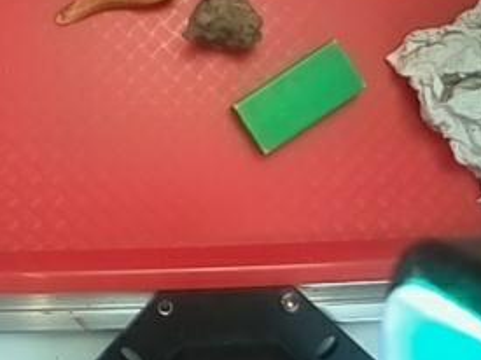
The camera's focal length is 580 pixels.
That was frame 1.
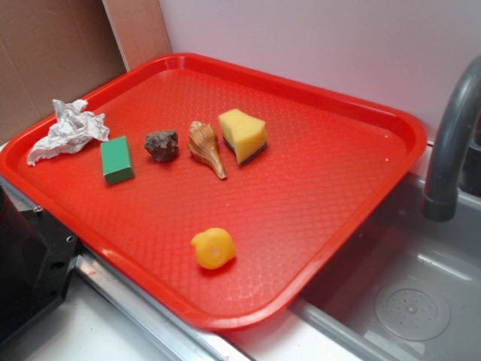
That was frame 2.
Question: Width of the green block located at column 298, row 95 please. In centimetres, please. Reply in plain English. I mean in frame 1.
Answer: Measured across, the green block located at column 298, row 95 comes to 3.1 cm.

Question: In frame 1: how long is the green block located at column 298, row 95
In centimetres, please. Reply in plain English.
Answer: Judging from the image, the green block located at column 298, row 95 is about 6.2 cm long.

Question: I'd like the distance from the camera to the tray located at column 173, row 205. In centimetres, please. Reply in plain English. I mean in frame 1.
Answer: The tray located at column 173, row 205 has a depth from the camera of 28.8 cm.

